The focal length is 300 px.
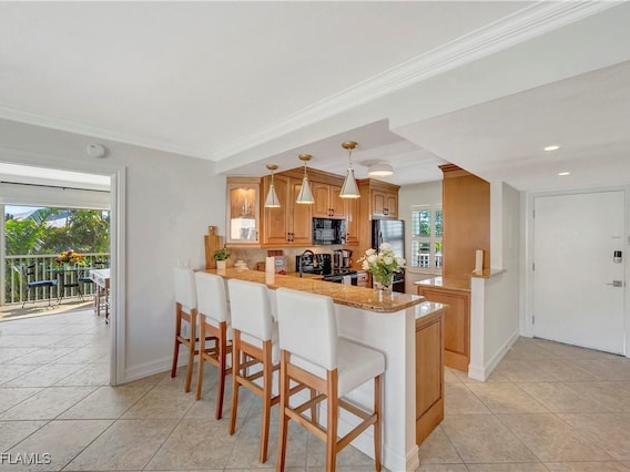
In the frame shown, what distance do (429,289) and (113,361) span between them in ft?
11.0

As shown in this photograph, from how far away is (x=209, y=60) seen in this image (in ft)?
5.59

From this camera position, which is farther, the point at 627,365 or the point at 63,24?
the point at 627,365

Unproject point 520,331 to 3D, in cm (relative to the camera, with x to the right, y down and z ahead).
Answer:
(305, 142, 423)

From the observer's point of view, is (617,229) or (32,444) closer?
(32,444)

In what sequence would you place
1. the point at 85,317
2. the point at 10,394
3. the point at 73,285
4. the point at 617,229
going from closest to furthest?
the point at 10,394
the point at 617,229
the point at 85,317
the point at 73,285

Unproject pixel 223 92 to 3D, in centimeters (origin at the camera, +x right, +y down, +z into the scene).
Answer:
(-63, -100, 209)

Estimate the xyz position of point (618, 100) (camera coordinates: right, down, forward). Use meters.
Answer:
(1.48, -0.66, 1.36)

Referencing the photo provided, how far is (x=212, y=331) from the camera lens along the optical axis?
8.65 ft

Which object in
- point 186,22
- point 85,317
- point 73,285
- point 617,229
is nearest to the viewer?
point 186,22

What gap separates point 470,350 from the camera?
3.02 metres

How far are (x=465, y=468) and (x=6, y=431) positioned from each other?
10.7ft

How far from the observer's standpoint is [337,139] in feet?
7.30

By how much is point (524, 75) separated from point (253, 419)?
2.85 meters

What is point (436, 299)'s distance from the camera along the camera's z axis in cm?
329

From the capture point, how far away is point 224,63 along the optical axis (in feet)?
5.69

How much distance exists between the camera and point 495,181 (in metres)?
3.39

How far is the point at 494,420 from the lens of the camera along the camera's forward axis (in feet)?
7.46

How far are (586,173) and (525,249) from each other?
1.50 meters

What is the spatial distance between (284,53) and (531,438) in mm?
3033

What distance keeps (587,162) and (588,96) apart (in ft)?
5.43

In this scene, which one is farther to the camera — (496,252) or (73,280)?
(73,280)

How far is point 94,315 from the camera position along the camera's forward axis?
571 cm
